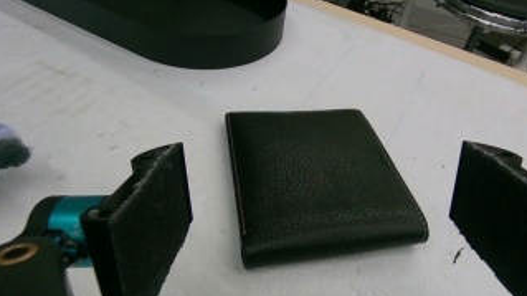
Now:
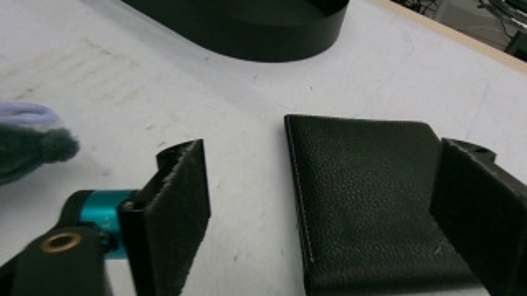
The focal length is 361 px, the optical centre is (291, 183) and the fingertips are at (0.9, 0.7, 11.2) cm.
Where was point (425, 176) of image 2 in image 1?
[353, 154]
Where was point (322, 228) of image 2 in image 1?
[255, 205]
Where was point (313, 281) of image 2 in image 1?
[246, 251]
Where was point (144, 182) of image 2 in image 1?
[111, 188]
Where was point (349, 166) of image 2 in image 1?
[282, 151]
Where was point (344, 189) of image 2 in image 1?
[276, 170]
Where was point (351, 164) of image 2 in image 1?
[284, 149]
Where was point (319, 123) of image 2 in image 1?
[257, 117]
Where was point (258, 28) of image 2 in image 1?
[200, 39]
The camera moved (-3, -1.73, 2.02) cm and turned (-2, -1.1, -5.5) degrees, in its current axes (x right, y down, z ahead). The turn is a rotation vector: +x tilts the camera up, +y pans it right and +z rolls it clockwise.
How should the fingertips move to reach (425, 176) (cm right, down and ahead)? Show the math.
In image 1: (353, 154)
Lens distortion: small
With the camera's turn undone = (353, 154) rotated by (2, 1.1, 5.5) degrees = (363, 148)
Disparity in x = 363 - 425 = -62 px
Pixels from centre = 363 - 291 = 72 px
Depth = (focal length * move right - pixels from centre * move ahead) / disparity = (361 * (-3) - 72 * 2.02) / (-62) = (-1083 - 145.44) / (-62) = -1228.44 / (-62) = 19.8 cm
Right of the camera = (x - centre x) * depth / focal length = (425 - 291) * 19.8 / 361 = 7.3 cm
Down from the camera = (y - centre y) * depth / focal length = (176 - 183) * 19.8 / 361 = -0.4 cm
Offset = (right, down, depth) - fingertips = (7.3, -0.4, 19.8) - (0.9, 0.7, 11.2) = (6.4, -1.1, 8.6) cm
Between the fingers? no
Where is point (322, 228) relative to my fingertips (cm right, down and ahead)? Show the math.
In image 1: (255, 205)
Lens distortion: small
With the camera's turn undone = (255, 205) rotated by (2, 1.1, 5.5) degrees = (261, 189)
Disparity in x = 261 - 322 = -61 px
Pixels from centre = 261 - 291 = -30 px
Depth = (focal length * move right - pixels from centre * move ahead) / disparity = (361 * (-3) - (-30) * 2.02) / (-61) = (-1083 - (-60.6)) / (-61) = -1022.4 / (-61) = 16.8 cm
Right of the camera = (x - centre x) * depth / focal length = (322 - 291) * 16.8 / 361 = 1.4 cm
Down from the camera = (y - centre y) * depth / focal length = (228 - 183) * 16.8 / 361 = 2.1 cm
Offset = (right, down, depth) - fingertips = (1.4, 2.1, 16.8) - (0.9, 0.7, 11.2) = (0.5, 1.4, 5.6) cm
Between the fingers? no
